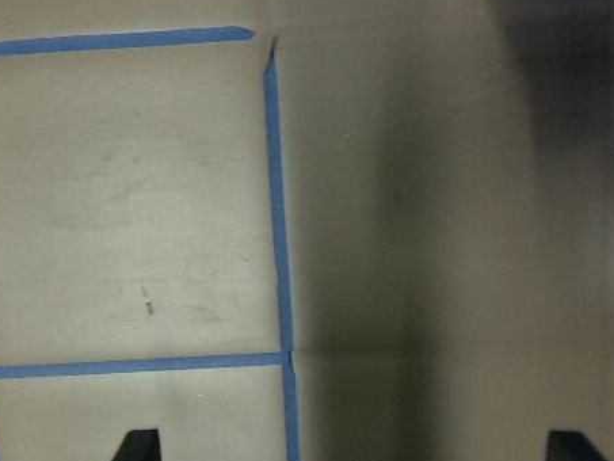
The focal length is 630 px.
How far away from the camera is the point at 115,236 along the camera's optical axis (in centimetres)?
46.0

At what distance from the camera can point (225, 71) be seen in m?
0.442

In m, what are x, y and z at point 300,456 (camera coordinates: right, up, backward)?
(-0.005, -0.176, -0.486)

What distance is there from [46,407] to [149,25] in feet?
0.982

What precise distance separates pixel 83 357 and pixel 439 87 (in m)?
0.331

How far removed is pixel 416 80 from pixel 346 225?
0.371 ft

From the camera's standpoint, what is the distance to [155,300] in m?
0.468

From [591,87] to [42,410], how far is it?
471mm

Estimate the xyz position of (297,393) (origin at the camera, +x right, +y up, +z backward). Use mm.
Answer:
(-7, -125, -478)

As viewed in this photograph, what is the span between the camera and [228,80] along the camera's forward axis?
443 mm

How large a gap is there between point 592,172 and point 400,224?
0.140 m

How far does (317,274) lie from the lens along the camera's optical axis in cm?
46.4

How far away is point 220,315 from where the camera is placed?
1.539ft

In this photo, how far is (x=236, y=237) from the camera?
0.460 metres

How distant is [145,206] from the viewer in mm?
457

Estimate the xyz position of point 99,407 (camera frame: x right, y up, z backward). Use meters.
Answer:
(-0.161, -0.138, -0.481)

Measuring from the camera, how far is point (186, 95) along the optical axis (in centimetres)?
44.4

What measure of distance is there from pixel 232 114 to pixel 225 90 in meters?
0.017
